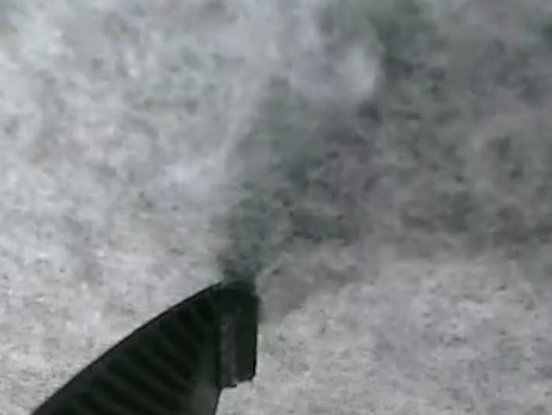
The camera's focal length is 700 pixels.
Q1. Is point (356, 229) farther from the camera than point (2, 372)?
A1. No.

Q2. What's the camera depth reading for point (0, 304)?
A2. Approx. 140 mm.

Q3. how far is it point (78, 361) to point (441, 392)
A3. Approx. 73 mm.

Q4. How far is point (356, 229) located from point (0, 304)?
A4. Approx. 73 mm.

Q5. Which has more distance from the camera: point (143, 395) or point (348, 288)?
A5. Point (348, 288).

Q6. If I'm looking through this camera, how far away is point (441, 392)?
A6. Approx. 137 mm.

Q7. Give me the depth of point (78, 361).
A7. Approx. 148 mm.

